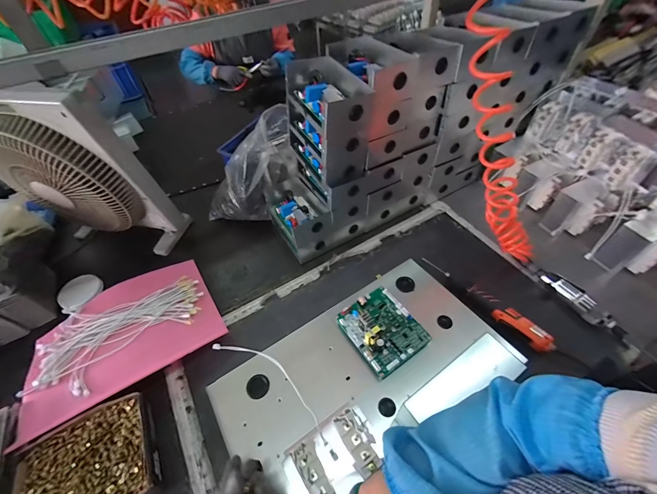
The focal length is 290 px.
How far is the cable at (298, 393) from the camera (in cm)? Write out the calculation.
Opposite edges: (212, 344), (328, 444)
Real span parallel to the image plane ≈ 28.9 cm
Span in the image = √((328 - 212)² + (444 - 344)²) = 153 px
Depth = focal length · real span / span in the image = 290 · 28.9 / 153 = 54.8 cm
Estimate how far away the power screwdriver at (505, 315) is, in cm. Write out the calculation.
Opposite edges: (469, 287), (554, 350)
Real span parallel to the image plane ≈ 23.2 cm
Span in the image = √((554 - 469)² + (350 - 287)²) = 106 px
Depth = focal length · real span / span in the image = 290 · 23.2 / 106 = 63.5 cm
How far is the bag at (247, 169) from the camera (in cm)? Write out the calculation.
Opposite edges: (285, 104), (242, 220)
Real span parallel to the image plane ≈ 33.2 cm
Span in the image = √((285 - 242)² + (220 - 104)²) = 124 px
Depth = focal length · real span / span in the image = 290 · 33.2 / 124 = 77.6 cm
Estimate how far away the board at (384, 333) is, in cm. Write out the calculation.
Opposite edges: (359, 297), (407, 360)
Real span parallel to the image plane ≈ 15.7 cm
Span in the image = √((407 - 359)² + (360 - 297)²) = 79 px
Depth = focal length · real span / span in the image = 290 · 15.7 / 79 = 57.6 cm
